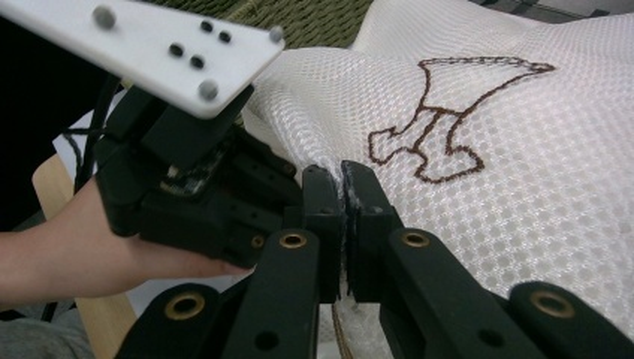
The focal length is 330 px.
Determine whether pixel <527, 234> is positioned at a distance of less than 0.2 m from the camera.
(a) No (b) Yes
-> b
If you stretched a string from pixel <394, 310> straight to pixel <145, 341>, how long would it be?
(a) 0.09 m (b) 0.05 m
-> b
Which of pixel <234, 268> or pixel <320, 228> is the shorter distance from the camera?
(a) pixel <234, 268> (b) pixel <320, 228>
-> b
